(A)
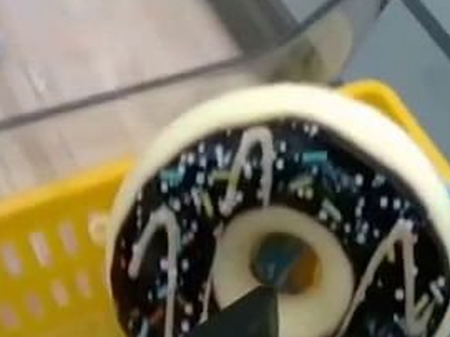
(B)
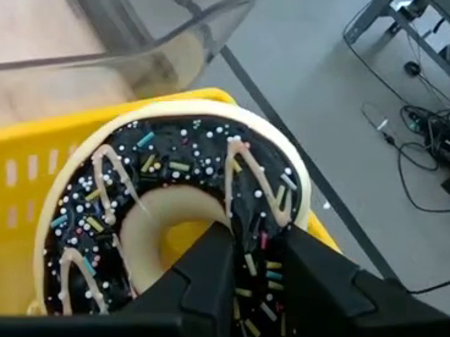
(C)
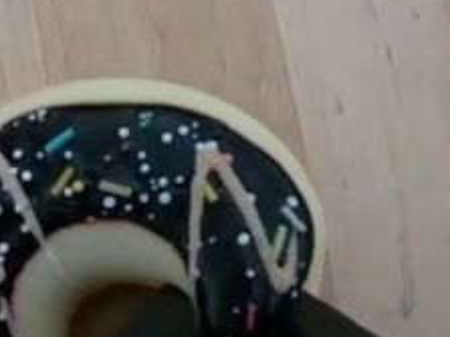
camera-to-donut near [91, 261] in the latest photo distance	9.5 cm
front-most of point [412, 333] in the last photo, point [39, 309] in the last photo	point [39, 309] in the last photo
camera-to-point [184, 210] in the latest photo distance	9.4 cm
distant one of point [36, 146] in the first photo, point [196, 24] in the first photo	point [196, 24] in the first photo
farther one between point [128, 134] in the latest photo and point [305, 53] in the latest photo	point [305, 53] in the latest photo
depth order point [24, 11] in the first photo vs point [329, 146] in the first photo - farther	point [24, 11] in the first photo
